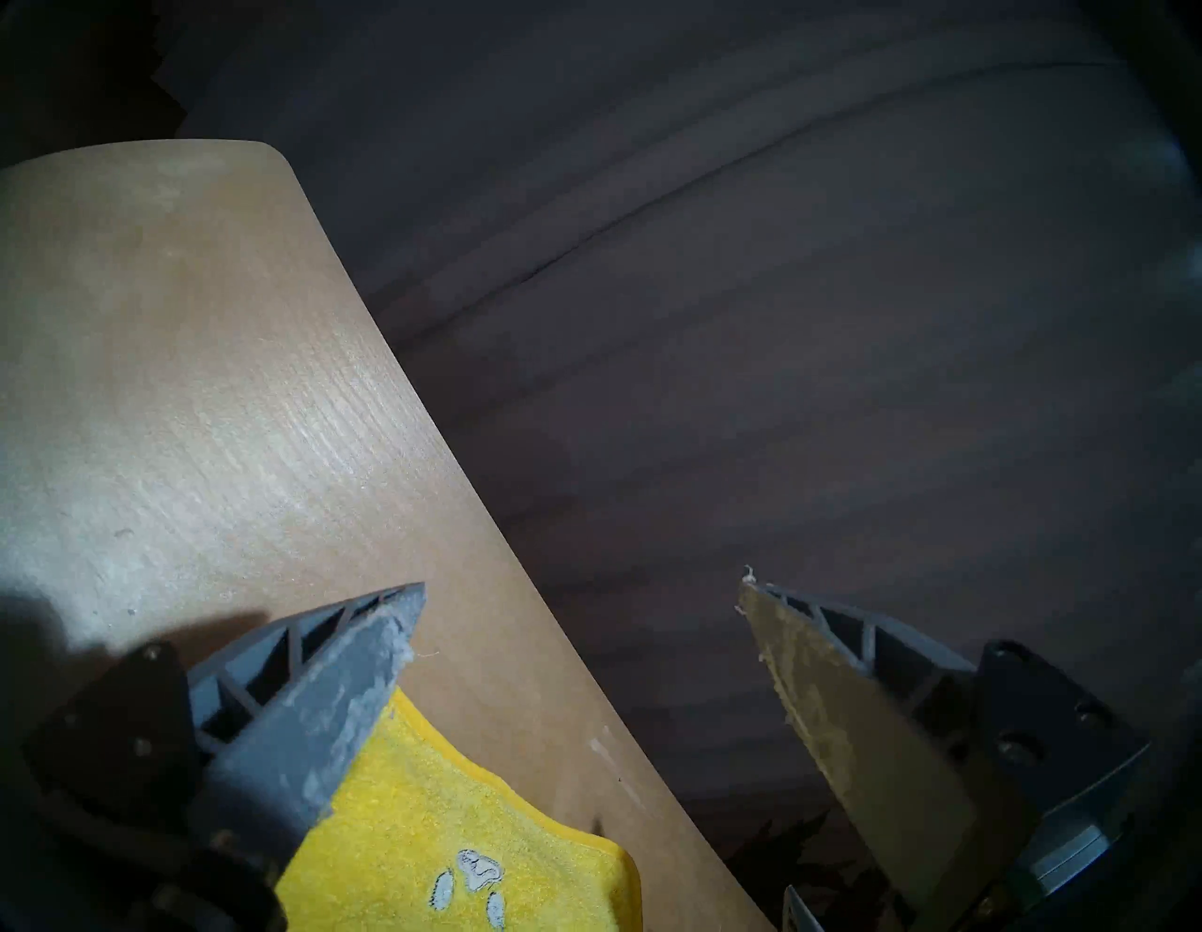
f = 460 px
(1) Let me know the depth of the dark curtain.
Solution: 67.4 centimetres
